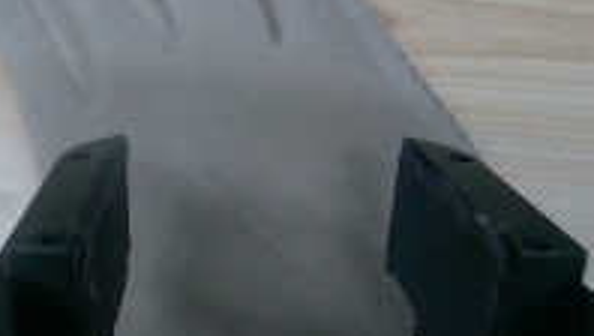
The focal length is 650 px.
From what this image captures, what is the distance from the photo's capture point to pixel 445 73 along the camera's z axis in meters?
0.159

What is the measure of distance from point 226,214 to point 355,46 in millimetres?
56

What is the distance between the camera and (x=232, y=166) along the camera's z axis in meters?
0.117

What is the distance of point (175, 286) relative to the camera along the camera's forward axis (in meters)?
0.102

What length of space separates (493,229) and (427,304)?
17mm

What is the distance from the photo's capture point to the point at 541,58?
0.535 ft

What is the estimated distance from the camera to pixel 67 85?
143 millimetres

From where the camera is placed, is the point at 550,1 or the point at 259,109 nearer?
the point at 259,109

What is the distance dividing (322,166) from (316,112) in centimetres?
1.4

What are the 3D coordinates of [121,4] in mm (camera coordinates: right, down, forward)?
(-43, -40, 156)

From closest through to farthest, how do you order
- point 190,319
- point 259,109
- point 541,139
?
1. point 190,319
2. point 259,109
3. point 541,139

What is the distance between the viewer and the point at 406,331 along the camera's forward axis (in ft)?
0.328

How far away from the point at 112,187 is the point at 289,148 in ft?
0.143

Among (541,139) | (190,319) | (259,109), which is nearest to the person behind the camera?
(190,319)

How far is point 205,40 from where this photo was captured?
5.42 inches

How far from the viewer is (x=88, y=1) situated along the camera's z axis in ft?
0.512

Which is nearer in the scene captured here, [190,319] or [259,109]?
[190,319]

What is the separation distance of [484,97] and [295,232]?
6.9 centimetres

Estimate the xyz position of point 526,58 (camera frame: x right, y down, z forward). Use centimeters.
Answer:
(5.3, -2.6, 16.3)

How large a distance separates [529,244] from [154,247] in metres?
0.058

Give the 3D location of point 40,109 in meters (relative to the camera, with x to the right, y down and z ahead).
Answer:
(-0.058, -0.013, 0.139)

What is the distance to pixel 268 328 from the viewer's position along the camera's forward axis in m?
0.099
